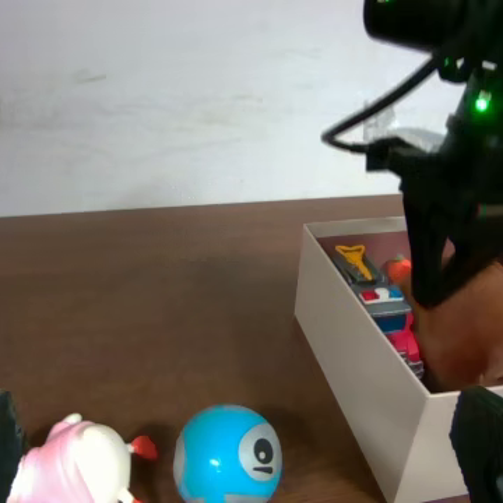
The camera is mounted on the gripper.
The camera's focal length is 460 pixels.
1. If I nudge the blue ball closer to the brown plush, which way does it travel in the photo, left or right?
right
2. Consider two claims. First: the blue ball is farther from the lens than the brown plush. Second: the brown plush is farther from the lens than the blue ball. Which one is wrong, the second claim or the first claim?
the first claim
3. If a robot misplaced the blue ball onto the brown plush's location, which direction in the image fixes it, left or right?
left
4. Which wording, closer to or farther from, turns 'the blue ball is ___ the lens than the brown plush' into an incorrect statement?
farther from
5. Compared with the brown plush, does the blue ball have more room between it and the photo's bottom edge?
no
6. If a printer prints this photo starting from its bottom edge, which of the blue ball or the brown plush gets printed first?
the blue ball
